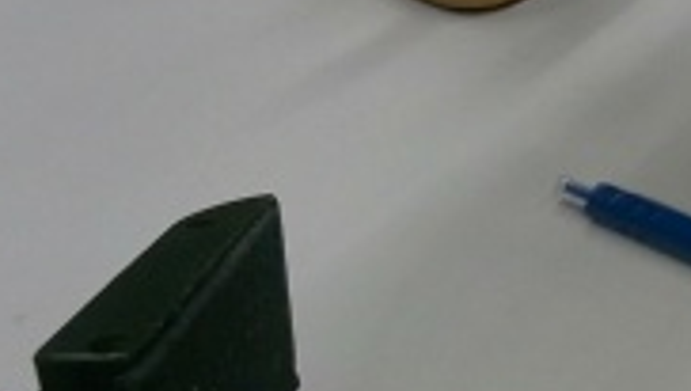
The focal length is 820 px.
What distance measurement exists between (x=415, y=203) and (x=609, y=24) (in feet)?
0.403

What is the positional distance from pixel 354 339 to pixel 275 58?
0.126 meters

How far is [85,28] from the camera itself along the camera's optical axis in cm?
31.6

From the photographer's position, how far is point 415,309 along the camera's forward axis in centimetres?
21.0

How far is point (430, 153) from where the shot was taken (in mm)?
255

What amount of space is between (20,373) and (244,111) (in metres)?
0.108

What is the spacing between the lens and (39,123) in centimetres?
27.6

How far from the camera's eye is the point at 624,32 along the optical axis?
30.0 cm

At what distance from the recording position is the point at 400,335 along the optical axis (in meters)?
0.204

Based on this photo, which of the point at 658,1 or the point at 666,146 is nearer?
the point at 666,146

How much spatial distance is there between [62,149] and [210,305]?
7.58 inches

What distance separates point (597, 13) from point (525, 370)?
6.77 inches

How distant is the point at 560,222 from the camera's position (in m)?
0.229

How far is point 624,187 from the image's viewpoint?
0.735 ft

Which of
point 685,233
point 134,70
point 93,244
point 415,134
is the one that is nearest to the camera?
point 685,233

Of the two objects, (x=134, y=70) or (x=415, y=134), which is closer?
(x=415, y=134)

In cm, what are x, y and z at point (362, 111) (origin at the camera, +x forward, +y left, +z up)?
(27.3, -0.7, 2.6)

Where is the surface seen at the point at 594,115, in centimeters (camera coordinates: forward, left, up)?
(26.4, -8.2, 2.7)

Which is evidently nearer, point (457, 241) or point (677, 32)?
point (457, 241)

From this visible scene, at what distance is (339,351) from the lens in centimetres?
20.1

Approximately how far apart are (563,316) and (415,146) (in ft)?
0.258

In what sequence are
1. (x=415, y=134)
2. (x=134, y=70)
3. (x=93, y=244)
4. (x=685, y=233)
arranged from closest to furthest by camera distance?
1. (x=685, y=233)
2. (x=93, y=244)
3. (x=415, y=134)
4. (x=134, y=70)

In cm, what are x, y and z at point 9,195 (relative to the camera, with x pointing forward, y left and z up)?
(25.2, 9.1, -0.1)
